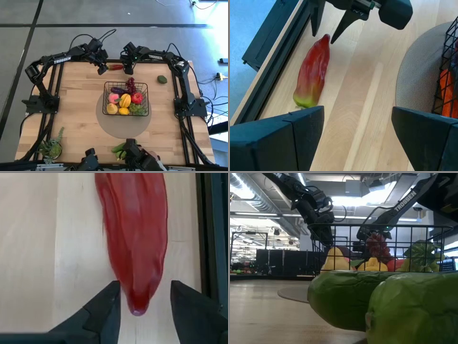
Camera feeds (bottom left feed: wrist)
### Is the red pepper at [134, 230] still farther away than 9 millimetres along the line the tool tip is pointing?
yes

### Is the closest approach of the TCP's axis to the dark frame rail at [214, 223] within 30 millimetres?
no

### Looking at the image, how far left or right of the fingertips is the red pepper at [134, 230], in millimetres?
left 4 millimetres

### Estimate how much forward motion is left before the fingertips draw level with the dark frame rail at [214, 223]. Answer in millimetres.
41 millimetres

